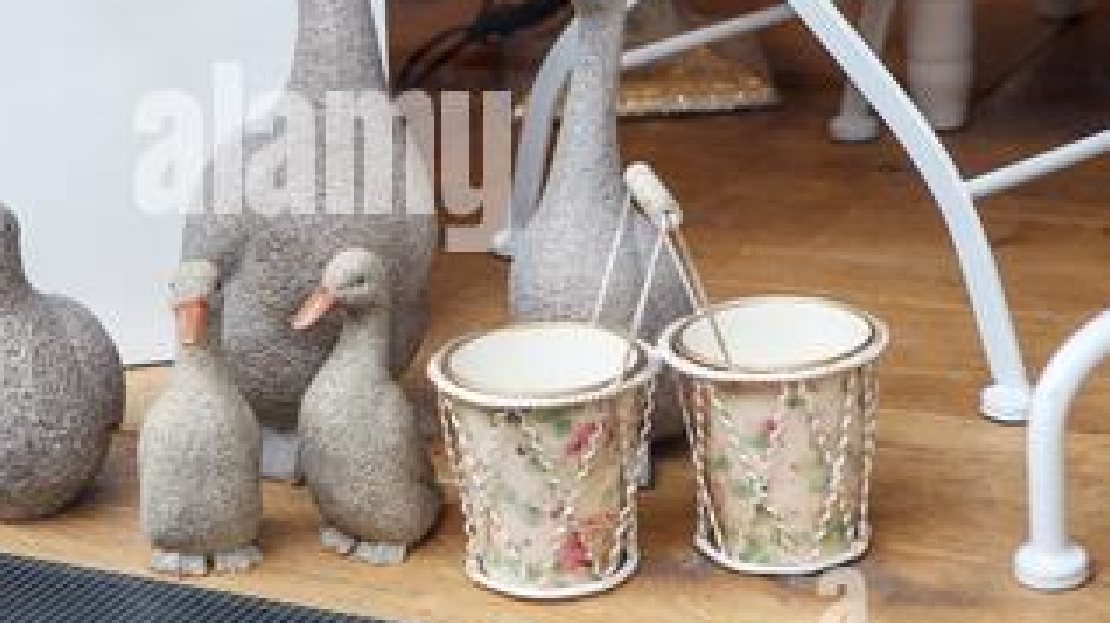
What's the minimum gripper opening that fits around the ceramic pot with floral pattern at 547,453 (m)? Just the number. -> 0.10
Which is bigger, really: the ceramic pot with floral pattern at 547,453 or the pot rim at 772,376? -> ceramic pot with floral pattern
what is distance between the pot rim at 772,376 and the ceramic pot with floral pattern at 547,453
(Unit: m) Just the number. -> 0.13
